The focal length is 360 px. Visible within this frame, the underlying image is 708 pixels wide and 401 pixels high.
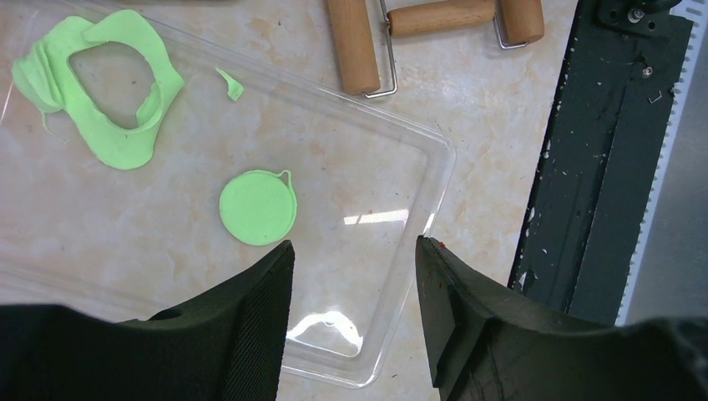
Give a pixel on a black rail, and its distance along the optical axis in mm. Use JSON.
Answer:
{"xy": [601, 167], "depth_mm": 349}

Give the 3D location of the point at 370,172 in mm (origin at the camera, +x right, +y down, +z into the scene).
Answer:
(9, -25, 326)

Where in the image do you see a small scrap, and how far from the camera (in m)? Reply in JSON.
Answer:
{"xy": [230, 84], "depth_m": 0.302}

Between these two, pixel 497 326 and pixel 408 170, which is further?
pixel 408 170

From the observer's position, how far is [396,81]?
0.316m

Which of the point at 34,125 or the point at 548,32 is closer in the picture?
the point at 34,125

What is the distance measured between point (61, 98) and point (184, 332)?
1.055 feet

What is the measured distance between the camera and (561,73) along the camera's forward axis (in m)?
0.343

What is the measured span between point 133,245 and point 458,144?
0.988 feet

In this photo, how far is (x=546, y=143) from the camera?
13.58 inches

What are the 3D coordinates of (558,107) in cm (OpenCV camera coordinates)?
(19.0, -8.9, 34.1)

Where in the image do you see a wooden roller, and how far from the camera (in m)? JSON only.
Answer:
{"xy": [355, 46], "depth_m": 0.289}

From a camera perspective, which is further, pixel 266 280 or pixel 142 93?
pixel 142 93

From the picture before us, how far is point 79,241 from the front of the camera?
30.1 cm

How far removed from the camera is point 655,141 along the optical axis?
13.78 inches

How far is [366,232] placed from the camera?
0.330m

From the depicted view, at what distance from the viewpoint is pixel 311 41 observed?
0.311m

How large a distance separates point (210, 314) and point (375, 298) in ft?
0.910

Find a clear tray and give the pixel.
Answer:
(417, 179)

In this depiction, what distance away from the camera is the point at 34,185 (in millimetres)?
294

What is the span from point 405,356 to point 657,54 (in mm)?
375
